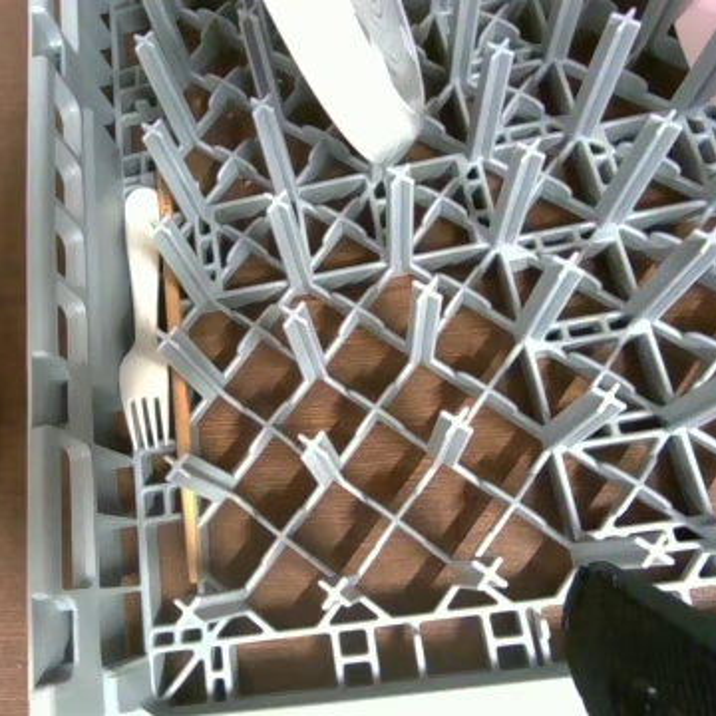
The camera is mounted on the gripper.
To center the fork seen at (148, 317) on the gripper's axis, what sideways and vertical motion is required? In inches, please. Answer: It's 2.5 in left and 2.1 in down in the gripper's frame.
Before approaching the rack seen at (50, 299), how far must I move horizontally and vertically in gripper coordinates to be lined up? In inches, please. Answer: The in-plane displacement from the gripper axis to the rack seen at (50, 299) amounts to 3.7 in left and 0.9 in down.
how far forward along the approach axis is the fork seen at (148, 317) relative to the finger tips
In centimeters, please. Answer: The fork seen at (148, 317): 25.1 cm.
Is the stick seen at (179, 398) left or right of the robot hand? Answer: Left.
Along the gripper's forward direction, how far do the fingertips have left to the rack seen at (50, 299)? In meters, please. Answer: I'd say 0.191 m.
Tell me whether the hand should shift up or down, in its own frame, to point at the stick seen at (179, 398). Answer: You'd move down.
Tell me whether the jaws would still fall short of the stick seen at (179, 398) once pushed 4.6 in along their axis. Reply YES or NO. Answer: YES
